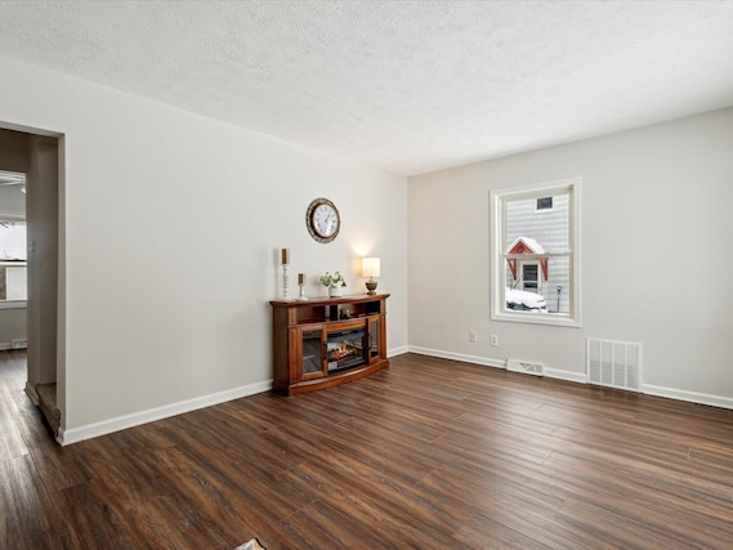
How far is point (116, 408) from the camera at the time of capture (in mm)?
2952

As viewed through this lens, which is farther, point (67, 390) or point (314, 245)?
point (314, 245)

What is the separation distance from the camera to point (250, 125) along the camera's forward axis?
12.2ft

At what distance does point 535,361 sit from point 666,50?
320 centimetres

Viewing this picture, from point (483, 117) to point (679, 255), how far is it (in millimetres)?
2251

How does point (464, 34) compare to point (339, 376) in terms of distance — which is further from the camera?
point (339, 376)

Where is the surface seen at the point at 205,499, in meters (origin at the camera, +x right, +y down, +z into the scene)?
(-0.87, 1.21, 2.06)

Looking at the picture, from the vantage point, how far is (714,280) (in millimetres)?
3493

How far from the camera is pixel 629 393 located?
12.6 ft

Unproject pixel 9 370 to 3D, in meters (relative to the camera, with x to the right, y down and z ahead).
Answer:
(-4.44, 1.19, 4.69)

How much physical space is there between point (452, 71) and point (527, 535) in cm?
280

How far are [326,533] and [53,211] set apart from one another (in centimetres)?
364

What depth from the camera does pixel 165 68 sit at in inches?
104

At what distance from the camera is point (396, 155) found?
15.4 ft

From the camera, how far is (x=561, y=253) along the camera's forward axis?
4453 mm

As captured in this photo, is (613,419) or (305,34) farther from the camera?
(613,419)

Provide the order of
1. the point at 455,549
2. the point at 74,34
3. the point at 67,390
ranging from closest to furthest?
the point at 455,549 → the point at 74,34 → the point at 67,390

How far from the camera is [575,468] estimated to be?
239 centimetres

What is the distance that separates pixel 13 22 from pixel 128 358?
2.27m

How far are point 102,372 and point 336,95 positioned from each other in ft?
9.28

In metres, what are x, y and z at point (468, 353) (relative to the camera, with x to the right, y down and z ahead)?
(1.35, 1.05, 5.14)

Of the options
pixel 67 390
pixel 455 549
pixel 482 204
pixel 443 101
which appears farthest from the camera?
pixel 482 204

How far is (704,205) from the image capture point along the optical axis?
3541 millimetres
